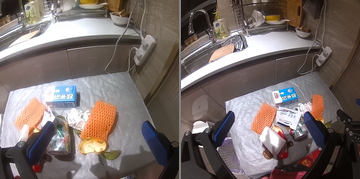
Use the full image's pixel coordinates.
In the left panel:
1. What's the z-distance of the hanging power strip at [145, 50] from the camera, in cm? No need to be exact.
37 centimeters
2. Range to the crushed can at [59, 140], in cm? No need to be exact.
24 centimeters
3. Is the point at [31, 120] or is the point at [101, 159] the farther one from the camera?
The point at [31, 120]
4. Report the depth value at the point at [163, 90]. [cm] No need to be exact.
29 centimeters
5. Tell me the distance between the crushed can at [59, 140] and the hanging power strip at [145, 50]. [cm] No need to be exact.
45 centimeters
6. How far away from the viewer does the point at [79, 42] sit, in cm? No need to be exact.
41 centimeters
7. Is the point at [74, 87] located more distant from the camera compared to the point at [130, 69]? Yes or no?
No
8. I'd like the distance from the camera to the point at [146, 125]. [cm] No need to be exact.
9 centimeters
